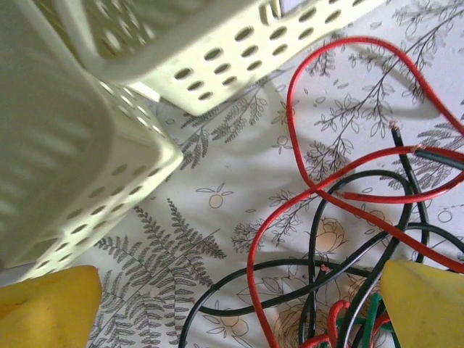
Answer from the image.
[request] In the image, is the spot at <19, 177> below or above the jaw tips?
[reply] The spot at <19, 177> appears above the jaw tips in the image.
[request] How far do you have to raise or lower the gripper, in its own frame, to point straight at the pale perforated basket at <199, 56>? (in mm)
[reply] Shift 65 mm up.
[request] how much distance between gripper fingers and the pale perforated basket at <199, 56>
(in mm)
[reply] Something like 84 mm.
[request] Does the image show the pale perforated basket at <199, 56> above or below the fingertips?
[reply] The pale perforated basket at <199, 56> appears above the fingertips in the image.
